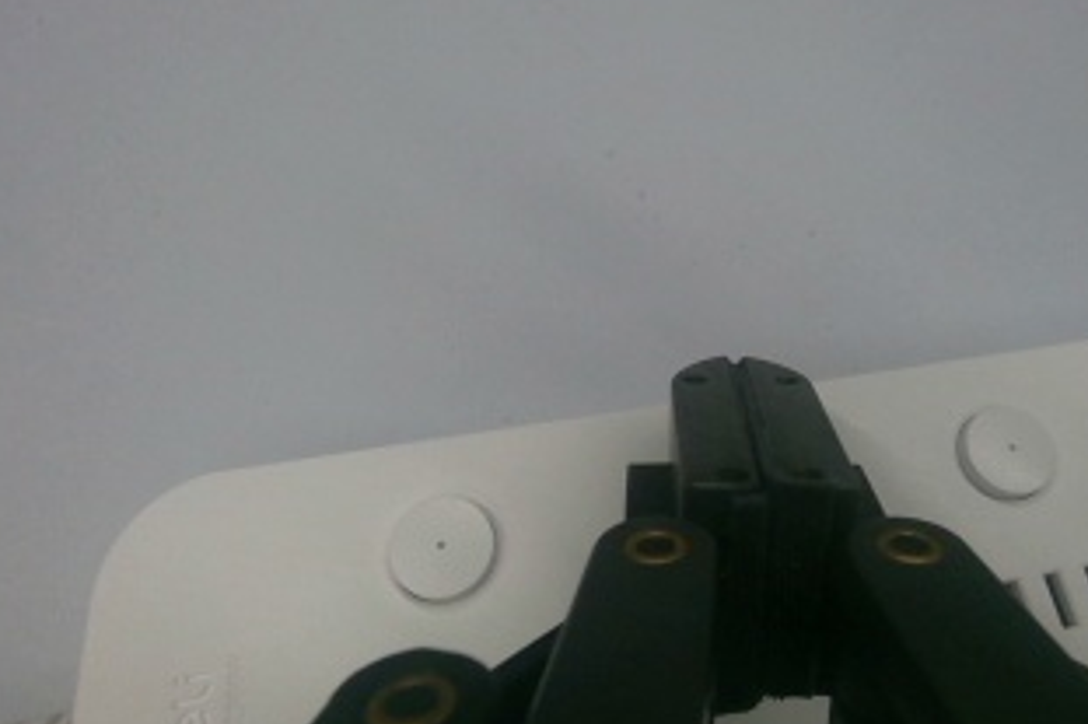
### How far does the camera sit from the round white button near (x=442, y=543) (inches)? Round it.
4 in

